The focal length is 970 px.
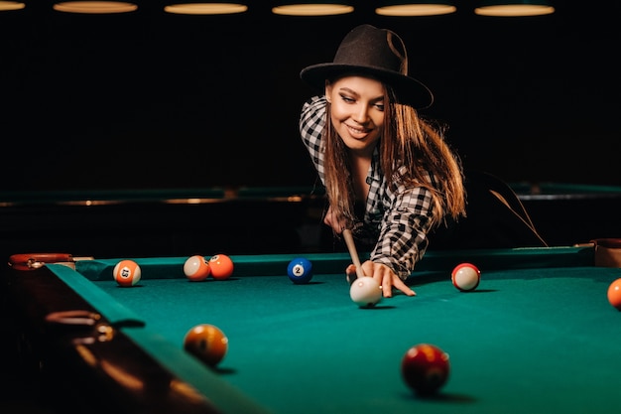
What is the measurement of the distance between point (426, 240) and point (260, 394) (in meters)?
1.75

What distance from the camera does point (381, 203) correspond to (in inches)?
138

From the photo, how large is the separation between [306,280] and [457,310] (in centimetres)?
63

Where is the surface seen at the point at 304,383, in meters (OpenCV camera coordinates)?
(-0.01, 0.30, 1.62)

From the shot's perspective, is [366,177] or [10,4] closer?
[366,177]

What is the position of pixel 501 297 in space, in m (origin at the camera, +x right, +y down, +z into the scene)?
(0.53, 0.25, 2.68)

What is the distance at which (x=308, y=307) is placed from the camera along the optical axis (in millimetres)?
2471

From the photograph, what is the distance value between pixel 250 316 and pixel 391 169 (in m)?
1.18

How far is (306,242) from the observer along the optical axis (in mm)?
5707

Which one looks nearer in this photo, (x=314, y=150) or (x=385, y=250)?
(x=385, y=250)

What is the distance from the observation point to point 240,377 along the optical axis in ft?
5.41

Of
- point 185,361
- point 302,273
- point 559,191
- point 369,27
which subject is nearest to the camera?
point 185,361

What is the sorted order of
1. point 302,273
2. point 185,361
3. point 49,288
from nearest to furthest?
point 185,361
point 49,288
point 302,273

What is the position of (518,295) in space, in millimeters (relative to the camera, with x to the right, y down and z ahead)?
(582, 247, 2709)

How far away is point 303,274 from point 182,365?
1.45 metres

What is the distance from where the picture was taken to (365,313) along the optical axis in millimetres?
2398

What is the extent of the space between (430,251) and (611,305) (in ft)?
3.22

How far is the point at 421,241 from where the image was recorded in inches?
125

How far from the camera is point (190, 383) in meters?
1.36

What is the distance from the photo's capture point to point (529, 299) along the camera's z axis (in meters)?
2.64

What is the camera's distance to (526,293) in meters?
2.75

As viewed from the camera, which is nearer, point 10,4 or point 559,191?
point 10,4

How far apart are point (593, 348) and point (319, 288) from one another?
3.44 feet
